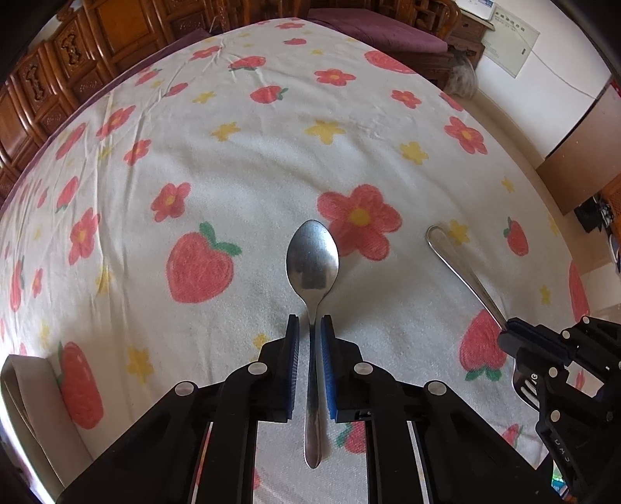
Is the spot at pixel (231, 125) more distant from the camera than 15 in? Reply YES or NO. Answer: NO
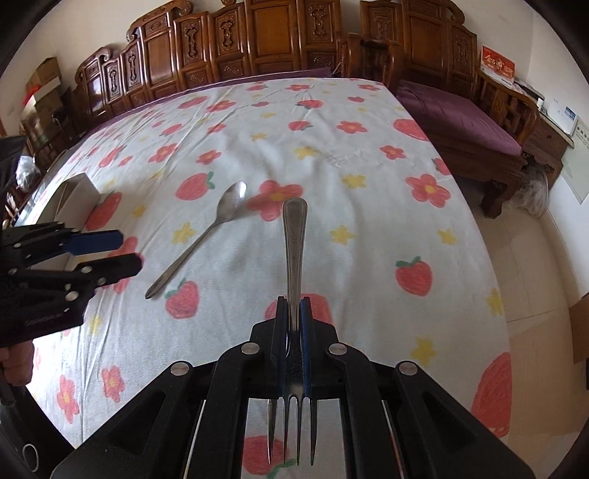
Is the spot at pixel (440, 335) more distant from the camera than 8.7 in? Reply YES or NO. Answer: NO
